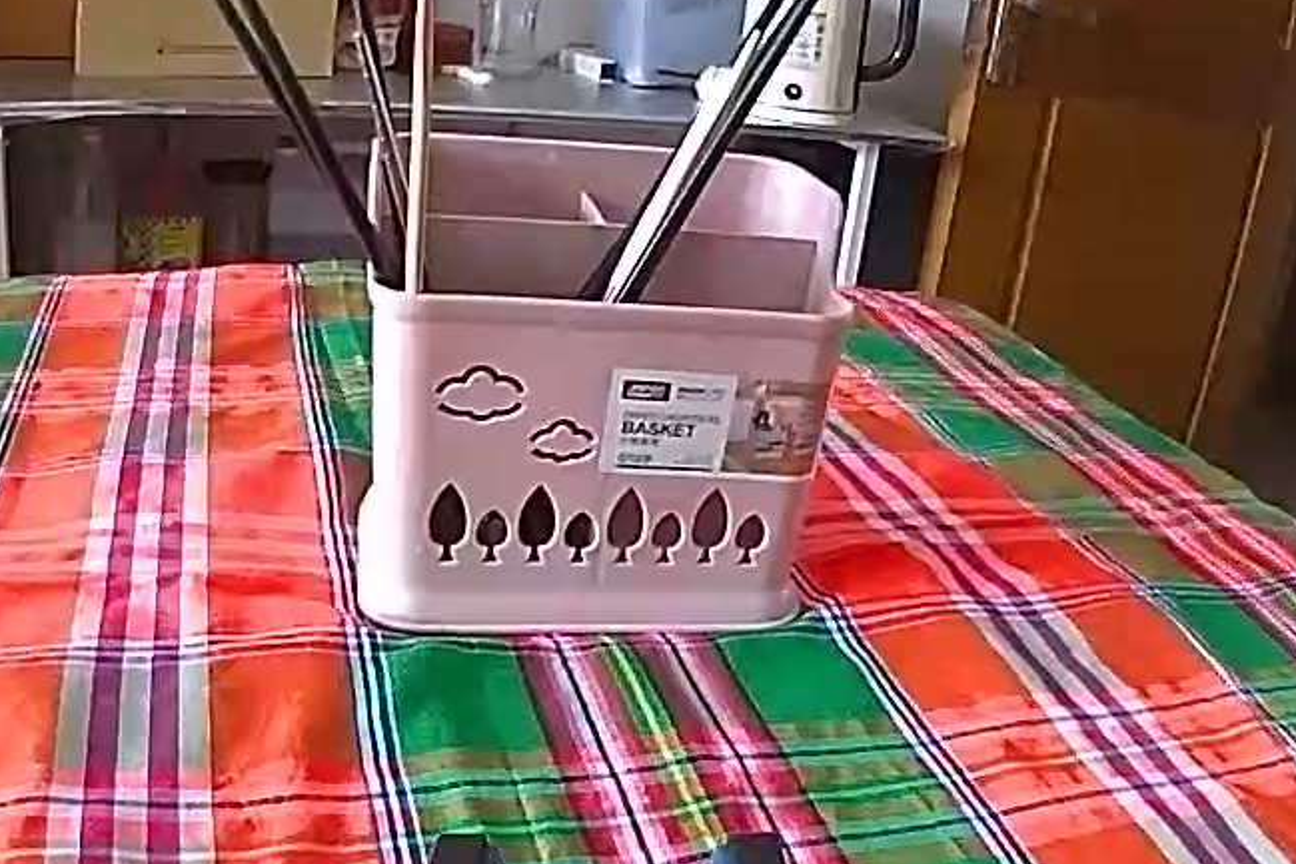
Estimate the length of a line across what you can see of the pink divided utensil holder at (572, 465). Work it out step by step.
True span ~ 13.8 cm
Edges: (371, 379), (826, 402)
Span in pixels = sqrt((826 - 371)**2 + (402 - 379)**2) = 456 px
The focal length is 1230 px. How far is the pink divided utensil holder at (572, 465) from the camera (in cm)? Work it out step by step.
Distance = focal length * true span / span in pixels = 1230 * 13.8 / 456 = 37.2 cm
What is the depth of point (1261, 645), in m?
0.432
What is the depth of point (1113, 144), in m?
1.540
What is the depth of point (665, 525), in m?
0.389
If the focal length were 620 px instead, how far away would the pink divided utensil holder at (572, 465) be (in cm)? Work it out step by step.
Distance = focal length * true span / span in pixels = 620 * 13.8 / 456 = 18.8 cm
